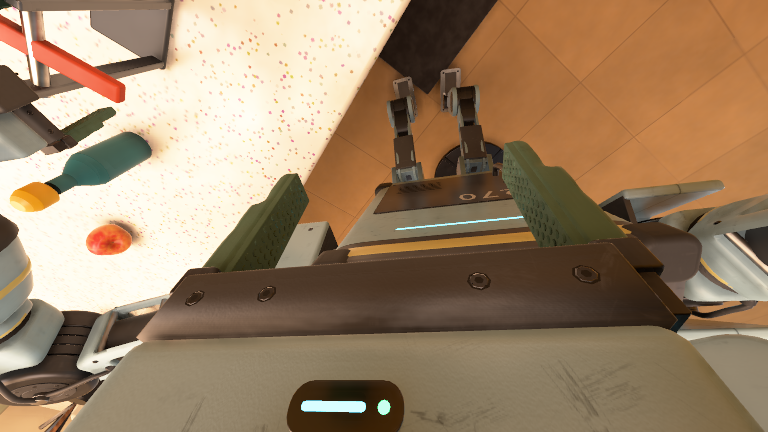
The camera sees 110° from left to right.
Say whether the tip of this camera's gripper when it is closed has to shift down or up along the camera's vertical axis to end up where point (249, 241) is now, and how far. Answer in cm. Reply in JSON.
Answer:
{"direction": "down", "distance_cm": 3.3}

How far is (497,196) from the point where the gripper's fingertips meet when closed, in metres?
0.306

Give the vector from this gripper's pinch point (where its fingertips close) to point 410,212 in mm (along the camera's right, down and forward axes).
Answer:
(33, 18, 256)

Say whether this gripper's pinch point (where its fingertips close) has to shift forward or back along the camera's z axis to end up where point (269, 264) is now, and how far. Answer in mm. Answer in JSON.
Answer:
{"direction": "back", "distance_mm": 32}

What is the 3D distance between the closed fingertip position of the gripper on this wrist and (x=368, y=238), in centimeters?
18.6

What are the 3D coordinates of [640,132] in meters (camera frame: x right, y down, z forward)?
(1.314, -0.428, 1.390)

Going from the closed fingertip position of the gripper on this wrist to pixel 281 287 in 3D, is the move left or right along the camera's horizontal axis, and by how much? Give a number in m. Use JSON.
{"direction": "left", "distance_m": 0.033}

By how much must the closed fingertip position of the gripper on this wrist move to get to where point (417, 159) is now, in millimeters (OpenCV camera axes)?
(187, -305, 1423)

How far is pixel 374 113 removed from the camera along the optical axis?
1432mm

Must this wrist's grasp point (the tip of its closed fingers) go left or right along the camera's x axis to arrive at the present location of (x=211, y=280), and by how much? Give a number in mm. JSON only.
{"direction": "left", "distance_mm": 55}

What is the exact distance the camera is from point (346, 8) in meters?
0.438

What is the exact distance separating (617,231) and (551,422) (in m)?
0.064

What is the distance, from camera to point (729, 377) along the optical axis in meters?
0.116

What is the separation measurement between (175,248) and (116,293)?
44.5cm

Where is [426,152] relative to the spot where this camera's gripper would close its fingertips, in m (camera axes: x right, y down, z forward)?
(0.235, -0.338, 1.393)

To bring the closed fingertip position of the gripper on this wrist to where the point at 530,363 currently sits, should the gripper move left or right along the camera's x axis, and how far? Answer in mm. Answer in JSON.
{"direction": "right", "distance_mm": 16}

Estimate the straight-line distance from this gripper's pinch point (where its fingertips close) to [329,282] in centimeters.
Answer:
9.6

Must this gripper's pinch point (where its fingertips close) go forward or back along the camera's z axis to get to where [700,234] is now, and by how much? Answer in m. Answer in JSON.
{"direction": "forward", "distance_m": 0.100}

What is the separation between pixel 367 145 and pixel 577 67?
1.060 meters

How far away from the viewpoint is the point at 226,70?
509 millimetres
